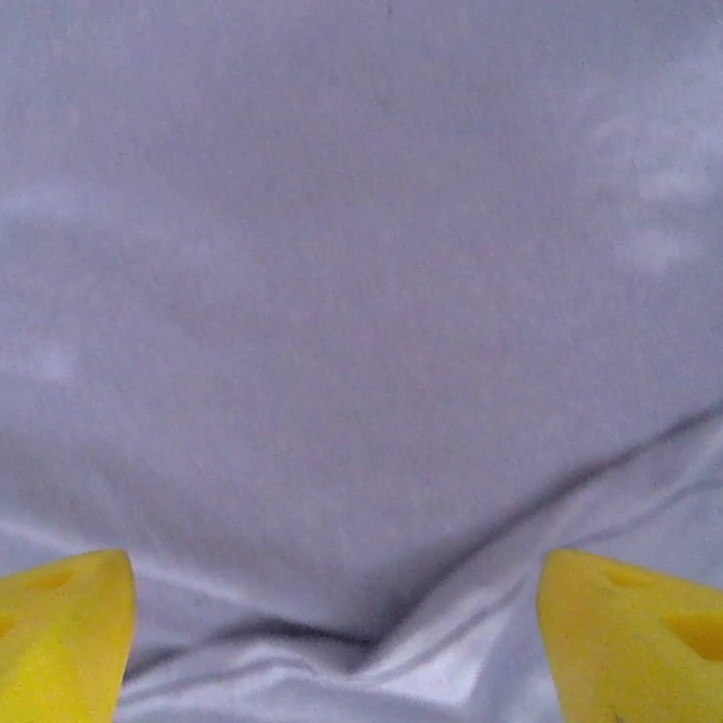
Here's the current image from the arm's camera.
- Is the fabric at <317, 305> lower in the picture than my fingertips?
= no
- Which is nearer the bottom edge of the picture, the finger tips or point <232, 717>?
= point <232, 717>
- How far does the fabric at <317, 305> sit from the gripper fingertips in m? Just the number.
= 0.080
